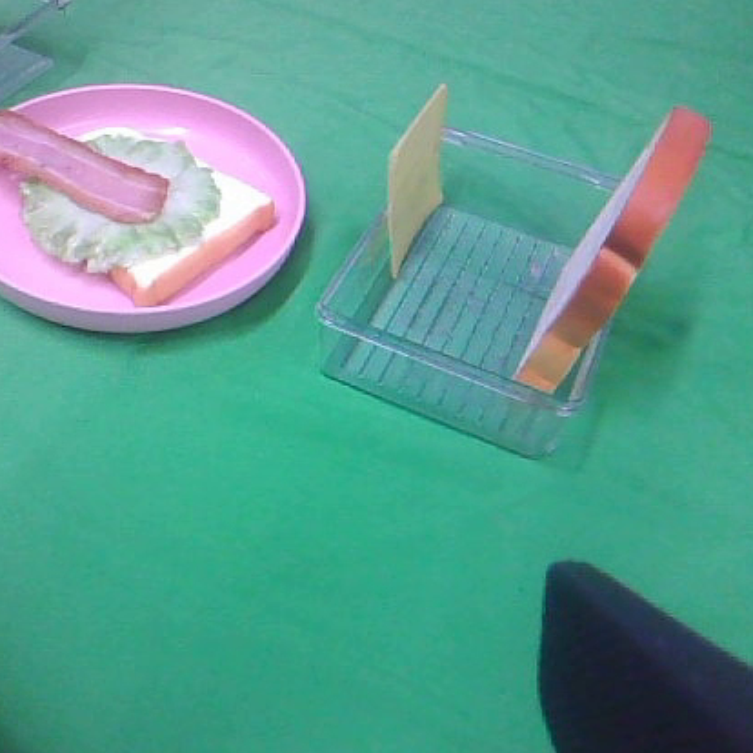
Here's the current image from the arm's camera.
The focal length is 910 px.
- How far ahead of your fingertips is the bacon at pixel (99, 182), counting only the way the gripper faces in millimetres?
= 423
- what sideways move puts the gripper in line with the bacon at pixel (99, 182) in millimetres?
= left 77
